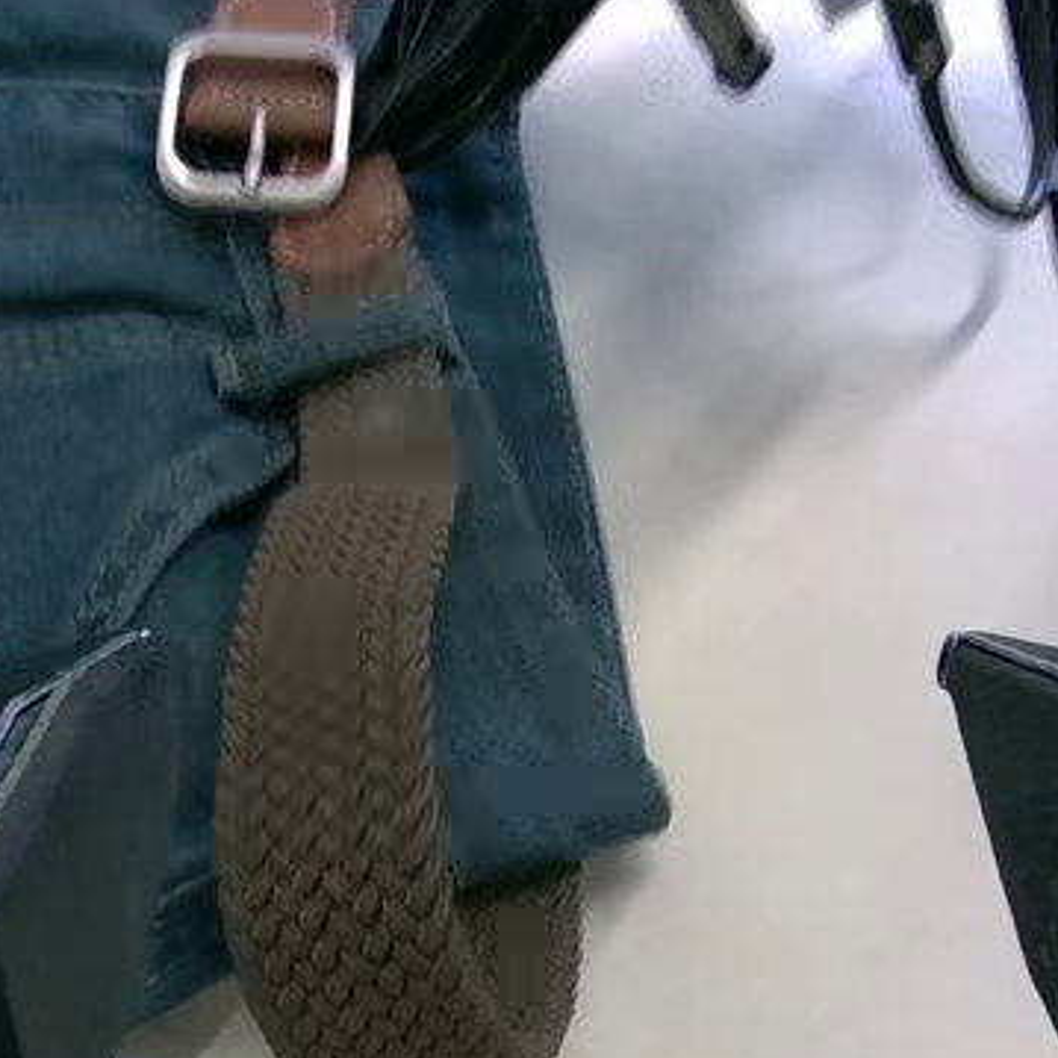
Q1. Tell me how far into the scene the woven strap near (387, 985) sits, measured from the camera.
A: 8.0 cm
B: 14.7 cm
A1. B

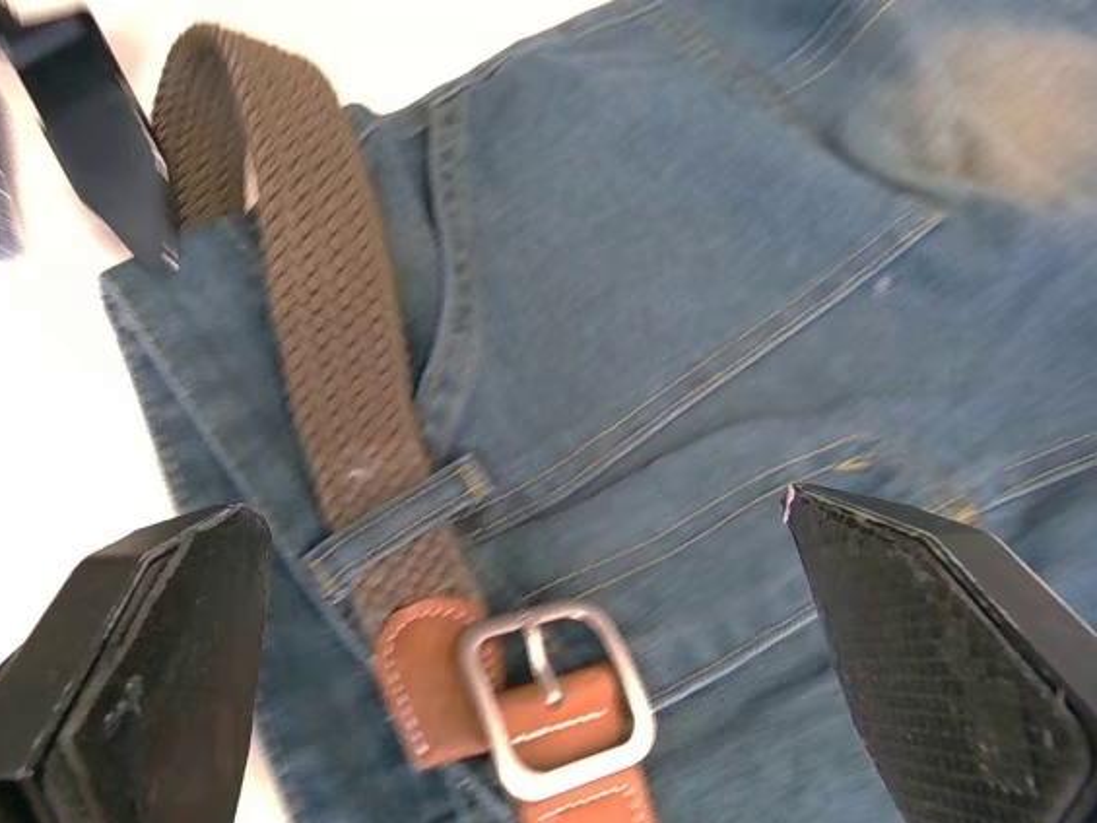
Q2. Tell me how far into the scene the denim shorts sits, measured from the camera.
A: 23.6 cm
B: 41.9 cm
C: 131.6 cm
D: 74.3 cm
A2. A

